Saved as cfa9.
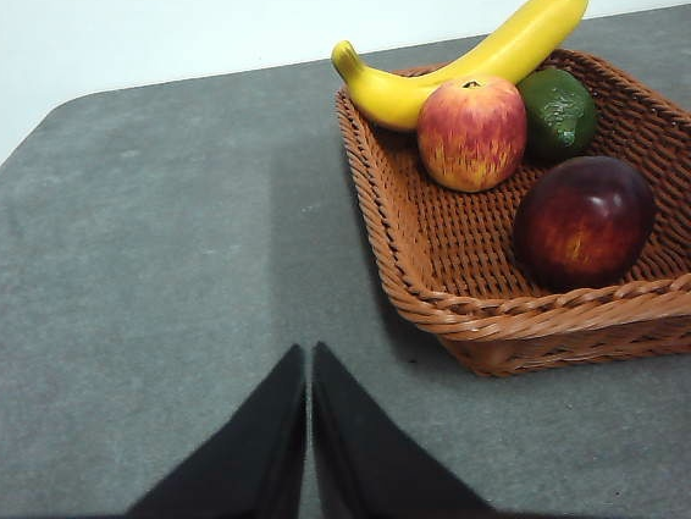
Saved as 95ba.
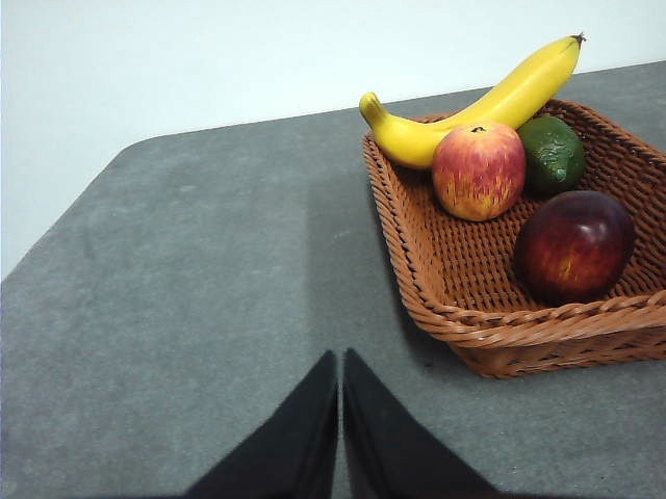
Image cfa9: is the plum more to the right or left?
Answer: right
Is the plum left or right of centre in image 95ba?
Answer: right
